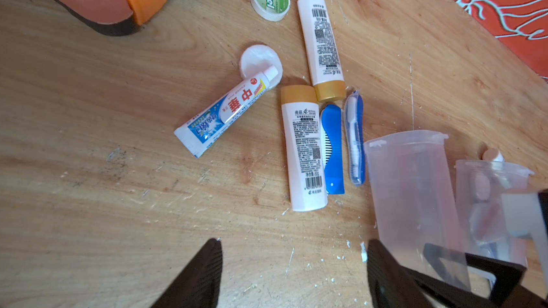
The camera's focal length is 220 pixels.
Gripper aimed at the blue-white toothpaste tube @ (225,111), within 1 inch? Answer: Nope.
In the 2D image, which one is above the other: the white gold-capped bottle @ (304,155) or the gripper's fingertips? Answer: The white gold-capped bottle @ (304,155).
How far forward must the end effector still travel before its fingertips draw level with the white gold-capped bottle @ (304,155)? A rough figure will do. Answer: 5 inches.
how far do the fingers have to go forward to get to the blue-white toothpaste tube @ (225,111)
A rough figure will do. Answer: 5 inches.
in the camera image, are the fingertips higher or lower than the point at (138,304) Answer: Higher.
